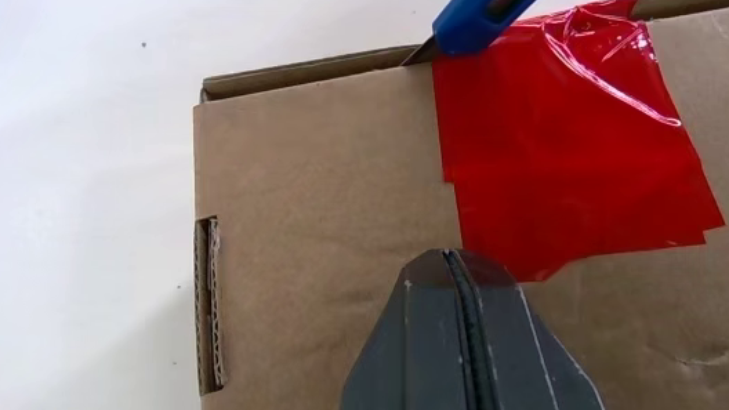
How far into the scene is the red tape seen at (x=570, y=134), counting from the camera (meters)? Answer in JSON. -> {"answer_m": 0.110}
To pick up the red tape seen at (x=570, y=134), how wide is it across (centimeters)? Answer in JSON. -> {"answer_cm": 5.0}
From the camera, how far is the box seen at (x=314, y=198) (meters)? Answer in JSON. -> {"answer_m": 0.111}
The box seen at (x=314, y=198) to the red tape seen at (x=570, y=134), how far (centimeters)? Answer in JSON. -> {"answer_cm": 5.3}
